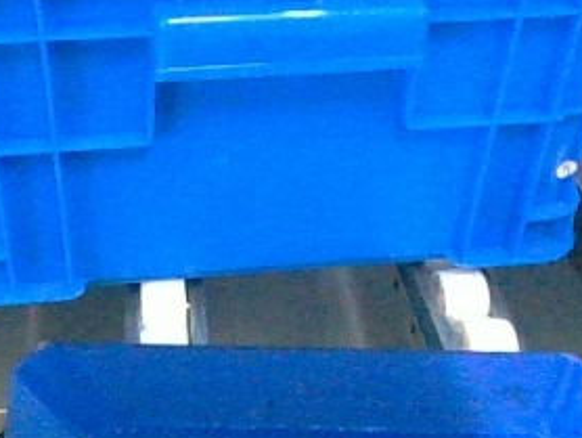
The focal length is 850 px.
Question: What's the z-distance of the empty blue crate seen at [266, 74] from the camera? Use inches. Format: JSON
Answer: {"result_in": 12}

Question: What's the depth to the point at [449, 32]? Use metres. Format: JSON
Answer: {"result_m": 0.34}

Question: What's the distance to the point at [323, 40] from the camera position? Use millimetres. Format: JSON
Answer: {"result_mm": 314}

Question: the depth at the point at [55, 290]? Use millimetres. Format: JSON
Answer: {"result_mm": 371}

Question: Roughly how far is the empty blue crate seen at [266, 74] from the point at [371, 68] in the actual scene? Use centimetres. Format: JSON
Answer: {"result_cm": 4}

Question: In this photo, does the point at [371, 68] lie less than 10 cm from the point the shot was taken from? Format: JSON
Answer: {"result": false}

